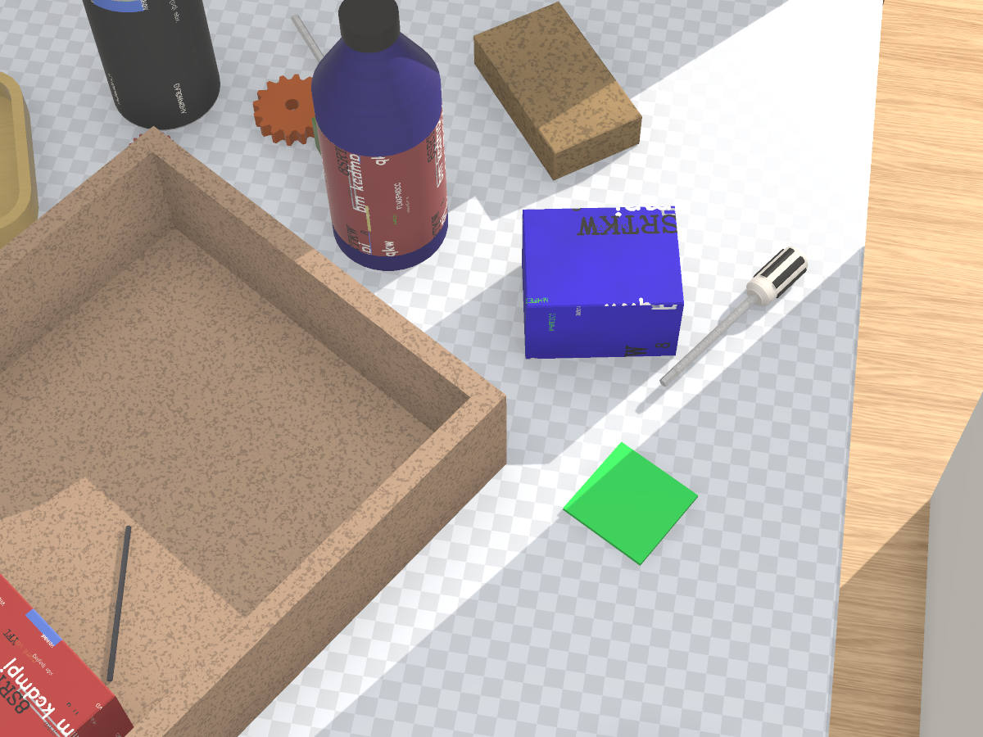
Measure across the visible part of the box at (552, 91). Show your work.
Physical span ≈ 6.4 cm
Endpoints: (512, 119), (600, 59)
Span in pixels = √((600 - 512)² + (119 - 59)²) = 107 px
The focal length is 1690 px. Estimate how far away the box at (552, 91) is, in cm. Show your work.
Depth = focal length · physical span / span in pixels = 1690 · 6.4 / 107 = 101.1 cm
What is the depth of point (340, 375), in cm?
93.6
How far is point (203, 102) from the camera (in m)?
1.02
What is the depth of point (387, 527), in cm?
82.6
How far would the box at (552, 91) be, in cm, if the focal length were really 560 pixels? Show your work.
Depth = focal length · physical span / span in pixels = 560 · 6.4 / 107 = 33.5 cm
